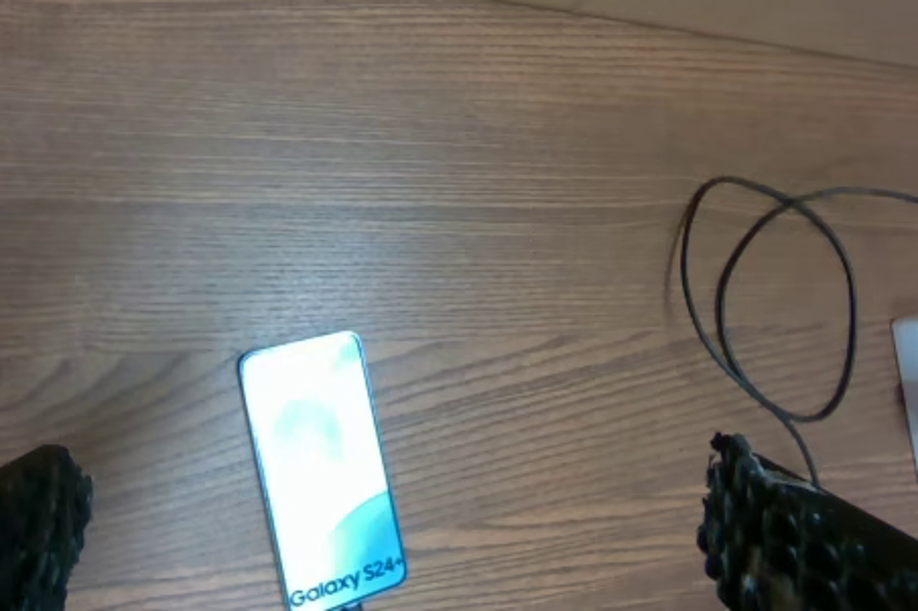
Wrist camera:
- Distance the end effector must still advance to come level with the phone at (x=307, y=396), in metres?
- Something like 0.248 metres.
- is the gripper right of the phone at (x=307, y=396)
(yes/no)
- Yes.
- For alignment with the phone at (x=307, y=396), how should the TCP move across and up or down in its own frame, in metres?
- Go 0.057 metres to the left and 0.185 metres down.
